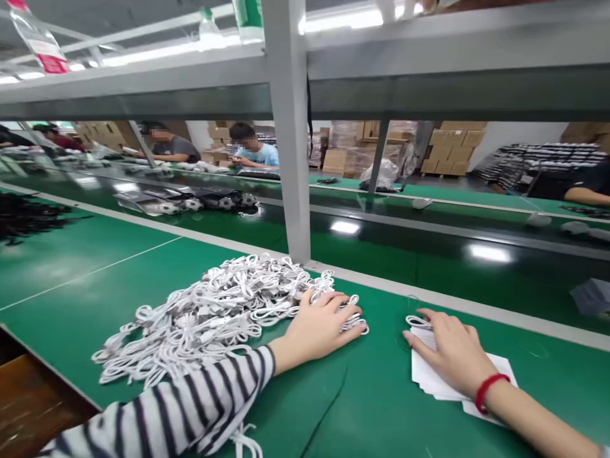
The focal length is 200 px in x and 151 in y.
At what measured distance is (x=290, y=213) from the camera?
1.320 feet

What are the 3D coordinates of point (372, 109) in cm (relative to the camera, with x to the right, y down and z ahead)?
(29.8, -69.9, 85.0)

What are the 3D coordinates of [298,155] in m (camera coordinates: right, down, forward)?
(-0.010, -0.156, 0.325)

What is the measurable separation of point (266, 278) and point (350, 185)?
110.9 centimetres

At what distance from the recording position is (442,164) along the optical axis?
4310 mm

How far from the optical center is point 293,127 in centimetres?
29.7

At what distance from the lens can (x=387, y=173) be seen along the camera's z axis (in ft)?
3.22

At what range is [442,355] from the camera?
0.823ft

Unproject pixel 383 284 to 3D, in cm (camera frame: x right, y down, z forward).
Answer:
(17.1, 16.0, 41.7)

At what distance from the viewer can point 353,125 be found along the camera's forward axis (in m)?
3.74

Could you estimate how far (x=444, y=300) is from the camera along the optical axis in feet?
1.18

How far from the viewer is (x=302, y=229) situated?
42.4cm

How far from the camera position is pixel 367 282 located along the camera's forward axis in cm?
42.6

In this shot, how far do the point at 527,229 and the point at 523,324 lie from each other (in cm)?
65.5
